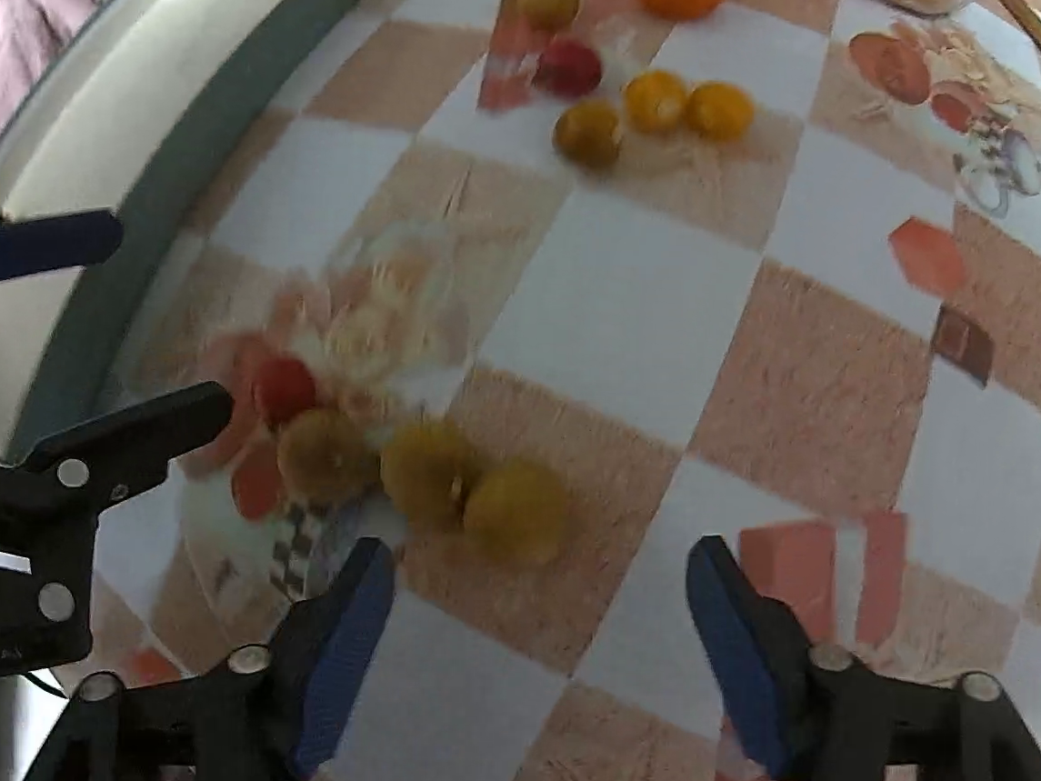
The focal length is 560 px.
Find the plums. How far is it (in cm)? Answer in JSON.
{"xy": [515, 513], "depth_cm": 12.5}
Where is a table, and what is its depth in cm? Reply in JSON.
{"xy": [815, 349], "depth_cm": 14.8}
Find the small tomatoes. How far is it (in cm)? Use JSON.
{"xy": [284, 381], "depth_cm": 15.0}
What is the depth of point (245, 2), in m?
0.229
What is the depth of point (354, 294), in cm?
17.0
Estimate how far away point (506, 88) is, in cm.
18.8
